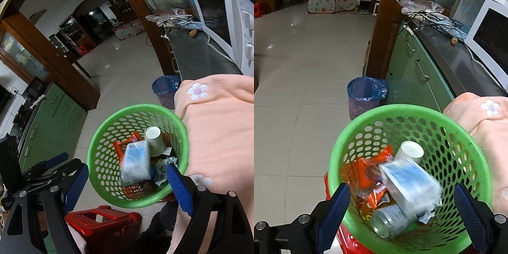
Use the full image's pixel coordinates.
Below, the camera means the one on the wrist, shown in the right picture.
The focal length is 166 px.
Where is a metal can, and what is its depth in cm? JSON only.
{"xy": [390, 222], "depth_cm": 25.3}
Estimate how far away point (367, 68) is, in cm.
104.0
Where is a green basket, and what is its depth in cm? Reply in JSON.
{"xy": [358, 140], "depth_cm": 27.6}
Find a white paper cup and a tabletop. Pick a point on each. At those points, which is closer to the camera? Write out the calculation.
White paper cup: at (410, 152), depth ≈ 34.7 cm
Tabletop: at (444, 49), depth ≈ 47.9 cm
Comparison: 34.7 < 47.9
Closer to the camera: white paper cup
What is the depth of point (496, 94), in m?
0.40
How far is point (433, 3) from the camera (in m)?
0.65
